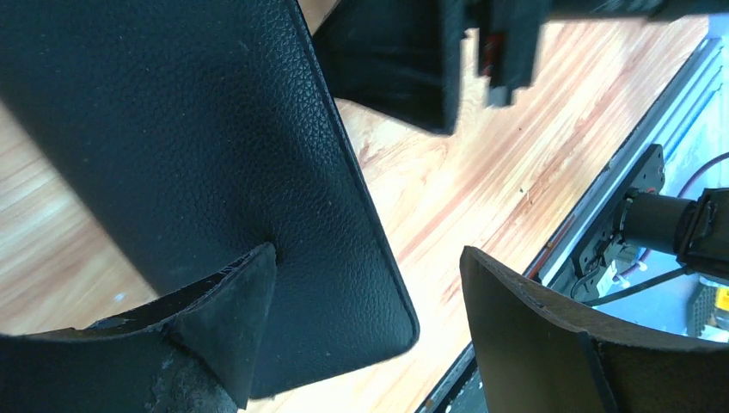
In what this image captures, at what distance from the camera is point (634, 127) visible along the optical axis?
42.4 cm

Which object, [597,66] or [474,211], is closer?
[474,211]

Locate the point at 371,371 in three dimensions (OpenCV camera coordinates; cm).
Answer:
(0.0, 11.8, 27.1)

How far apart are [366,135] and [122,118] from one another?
0.127 metres

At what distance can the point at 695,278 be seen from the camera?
69.5 centimetres

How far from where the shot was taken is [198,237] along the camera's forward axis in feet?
0.507

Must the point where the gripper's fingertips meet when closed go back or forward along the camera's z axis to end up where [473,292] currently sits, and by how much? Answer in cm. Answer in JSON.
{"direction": "back", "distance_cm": 2.0}

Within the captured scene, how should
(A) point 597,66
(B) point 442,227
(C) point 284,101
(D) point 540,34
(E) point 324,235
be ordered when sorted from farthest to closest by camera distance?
(A) point 597,66, (B) point 442,227, (E) point 324,235, (C) point 284,101, (D) point 540,34

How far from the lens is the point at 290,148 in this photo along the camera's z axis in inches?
5.60

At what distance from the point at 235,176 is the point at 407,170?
5.05 inches

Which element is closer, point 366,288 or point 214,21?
point 214,21

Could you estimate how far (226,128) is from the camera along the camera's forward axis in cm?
13.8

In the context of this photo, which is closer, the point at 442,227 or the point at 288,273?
the point at 288,273

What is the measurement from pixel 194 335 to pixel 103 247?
0.116m

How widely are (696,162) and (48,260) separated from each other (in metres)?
0.757

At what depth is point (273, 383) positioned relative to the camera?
7.48 inches

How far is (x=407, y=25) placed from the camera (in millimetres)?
127

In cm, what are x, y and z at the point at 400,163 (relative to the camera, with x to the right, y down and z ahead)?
(1.9, -3.0, 24.3)

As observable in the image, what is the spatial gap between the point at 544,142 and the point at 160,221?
12.06 inches

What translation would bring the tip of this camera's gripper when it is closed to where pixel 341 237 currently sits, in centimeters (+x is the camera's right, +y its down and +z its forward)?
(-1.1, -0.6, 0.8)

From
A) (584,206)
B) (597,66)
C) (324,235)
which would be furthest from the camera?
(584,206)

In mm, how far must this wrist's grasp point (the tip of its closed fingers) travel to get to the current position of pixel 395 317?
45

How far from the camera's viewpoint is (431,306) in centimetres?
29.0

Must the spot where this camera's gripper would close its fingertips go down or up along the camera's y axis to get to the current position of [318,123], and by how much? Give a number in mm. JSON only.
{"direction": "up", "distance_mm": 50}

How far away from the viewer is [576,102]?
34.4 cm

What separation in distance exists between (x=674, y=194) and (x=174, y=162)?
2.108ft

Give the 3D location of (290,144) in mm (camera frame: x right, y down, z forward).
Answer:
(-31, -25, 141)
